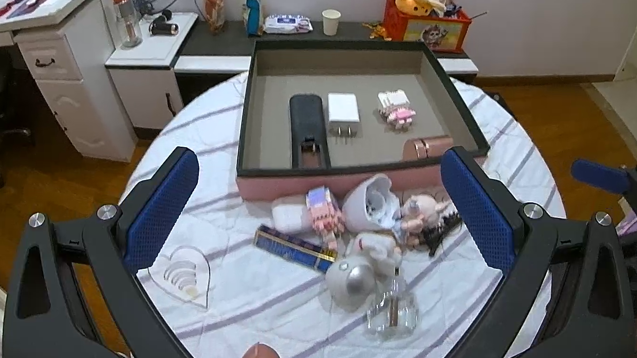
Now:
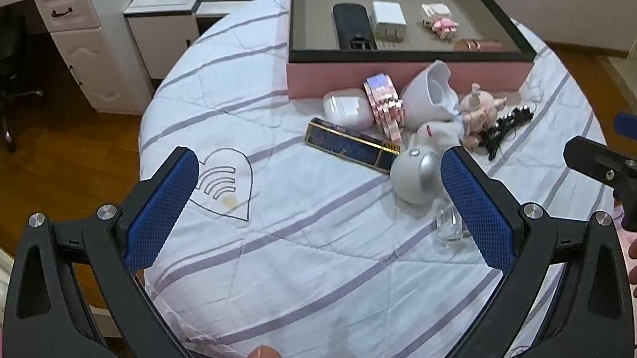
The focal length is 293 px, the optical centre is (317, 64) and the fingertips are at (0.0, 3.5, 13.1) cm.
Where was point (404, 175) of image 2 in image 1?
[335, 282]
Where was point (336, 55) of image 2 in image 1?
[281, 172]
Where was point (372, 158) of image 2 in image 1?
[311, 262]
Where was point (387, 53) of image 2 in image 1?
[328, 169]
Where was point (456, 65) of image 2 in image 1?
[400, 172]
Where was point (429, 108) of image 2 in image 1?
[364, 221]
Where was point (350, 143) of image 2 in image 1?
[291, 250]
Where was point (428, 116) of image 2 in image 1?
[364, 226]
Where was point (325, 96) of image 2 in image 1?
[274, 201]
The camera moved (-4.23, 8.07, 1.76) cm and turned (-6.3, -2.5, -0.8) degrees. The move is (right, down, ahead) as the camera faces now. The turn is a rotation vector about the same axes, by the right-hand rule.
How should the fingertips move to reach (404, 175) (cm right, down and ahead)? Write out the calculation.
Same point in image 1: (335, 282)
Lens distortion: too large to triangulate
Depth by eye ≈ 19.5 cm
Right of the camera ≈ 6.3 cm
Down from the camera ≈ 8.0 cm
Offset = (right, down, depth) - fingertips = (6.3, 8.0, 19.5) - (0.0, 3.5, 13.1) = (6.3, 4.5, 6.4) cm
If I closed now, would that point be between the fingertips? no
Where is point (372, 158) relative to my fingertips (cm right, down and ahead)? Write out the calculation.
Same point in image 1: (311, 262)
Lens distortion: too large to triangulate
Depth by eye ≈ 22.9 cm
Right of the camera ≈ 4.5 cm
Down from the camera ≈ 7.7 cm
Offset = (right, down, depth) - fingertips = (4.5, 7.7, 22.9) - (0.0, 3.5, 13.1) = (4.5, 4.2, 9.8) cm
If I closed now, would that point be between the fingertips? no
